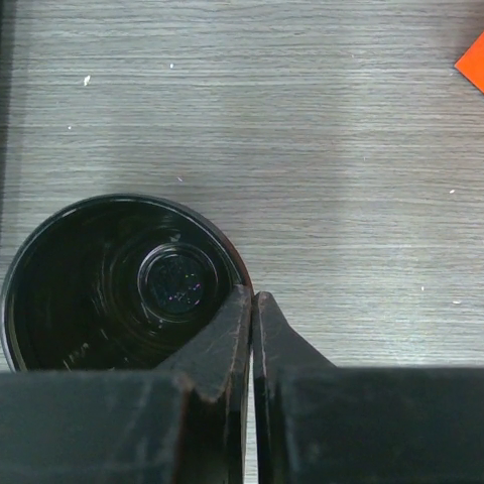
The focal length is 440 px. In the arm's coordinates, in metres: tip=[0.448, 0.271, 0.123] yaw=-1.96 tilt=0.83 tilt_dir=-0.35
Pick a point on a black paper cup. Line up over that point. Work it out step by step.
Black paper cup: at (127, 269)
Going straight down, the gripper lands at: (260, 269)
Gap right in the image ≈ -0.054 m
Gap up in the image ≈ 0.006 m
Image right, in the arm's axes = (cos(yaw), sin(yaw)) = (cos(-1.96), sin(-1.96)) = (-0.379, -0.925)
Image up, in the arm's axes = (-sin(yaw), cos(yaw)) = (0.925, -0.379)
Move = gap right × image right + gap up × image up = -0.054 × (-0.379, -0.925) + 0.006 × (0.925, -0.379) = (0.026, 0.048) m
Goal = tip + move = (0.448, 0.271) + (0.026, 0.048) = (0.474, 0.319) m
Distance to move = √(0.026² + 0.048²) = 0.055 m
Already lined up (within 0.02 m)? 0.055 ≥ 0.02, so no
